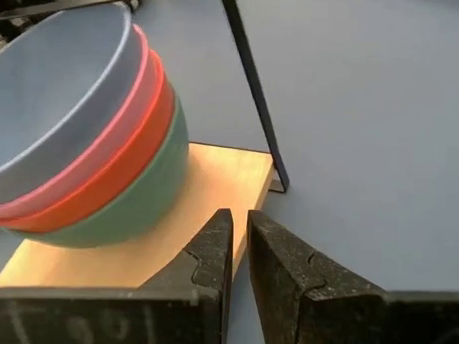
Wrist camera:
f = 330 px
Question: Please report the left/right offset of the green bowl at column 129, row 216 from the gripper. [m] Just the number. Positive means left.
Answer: +0.056

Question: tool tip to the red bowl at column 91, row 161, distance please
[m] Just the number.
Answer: 0.081

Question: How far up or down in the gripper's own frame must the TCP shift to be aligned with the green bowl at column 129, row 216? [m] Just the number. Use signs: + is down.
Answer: +0.034

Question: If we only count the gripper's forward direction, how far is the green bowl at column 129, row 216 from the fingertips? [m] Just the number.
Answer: 0.065

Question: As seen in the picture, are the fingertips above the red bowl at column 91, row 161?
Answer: no

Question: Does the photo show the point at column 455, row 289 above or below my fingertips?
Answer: below

